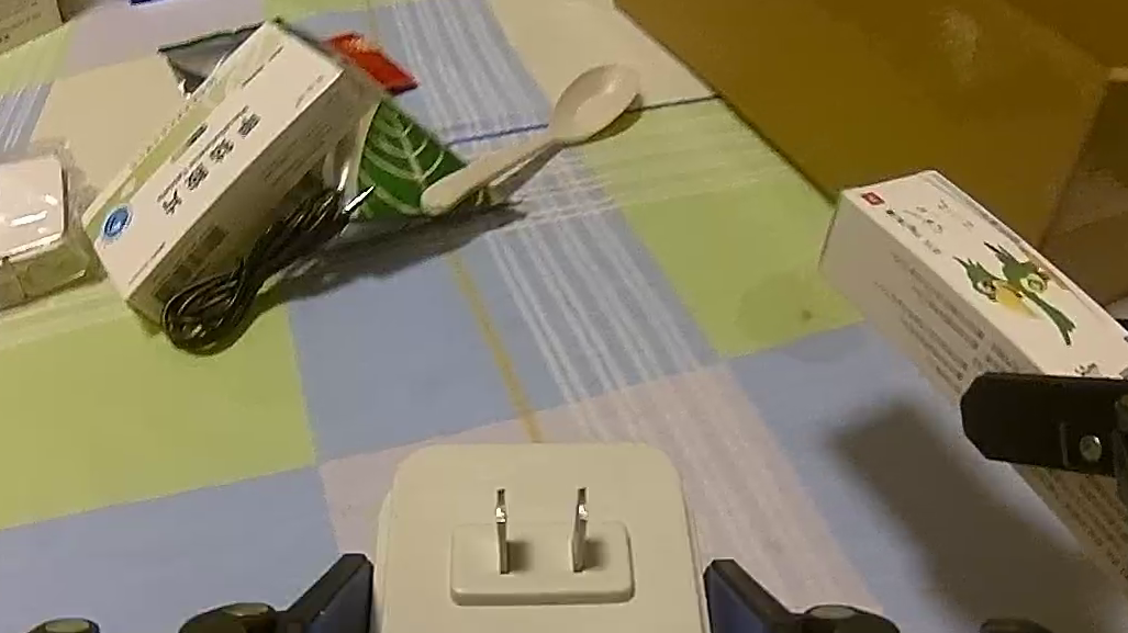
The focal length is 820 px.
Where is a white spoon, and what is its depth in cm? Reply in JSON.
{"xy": [550, 137], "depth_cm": 37.9}
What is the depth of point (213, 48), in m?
0.366
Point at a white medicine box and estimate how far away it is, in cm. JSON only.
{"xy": [232, 170], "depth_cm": 28.6}
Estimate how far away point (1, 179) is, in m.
0.306
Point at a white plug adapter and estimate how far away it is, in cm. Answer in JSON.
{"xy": [539, 631], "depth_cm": 12.7}
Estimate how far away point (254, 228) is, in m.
0.304
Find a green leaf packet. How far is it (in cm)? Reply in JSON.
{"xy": [402, 159], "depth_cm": 32.9}
